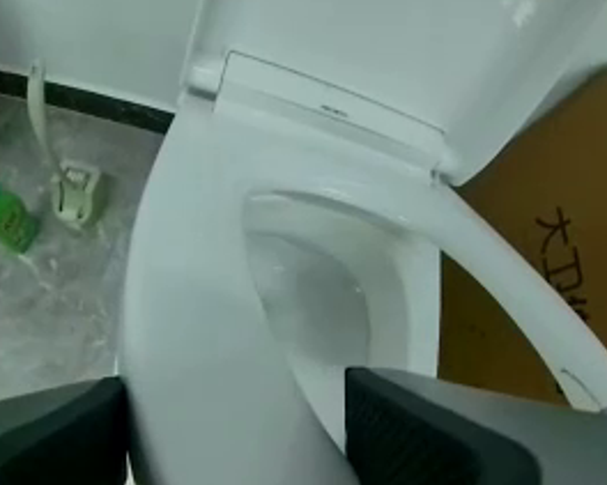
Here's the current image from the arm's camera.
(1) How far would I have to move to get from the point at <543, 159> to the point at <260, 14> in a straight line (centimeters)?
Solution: 64.5 centimeters
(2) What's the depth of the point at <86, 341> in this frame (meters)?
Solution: 0.597 meters
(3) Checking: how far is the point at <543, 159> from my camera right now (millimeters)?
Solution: 667 millimeters
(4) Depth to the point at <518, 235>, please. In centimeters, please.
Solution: 69.9 centimeters
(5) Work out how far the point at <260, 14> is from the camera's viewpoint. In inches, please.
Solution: 12.5 inches
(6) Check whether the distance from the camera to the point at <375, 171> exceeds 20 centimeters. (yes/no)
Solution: Yes
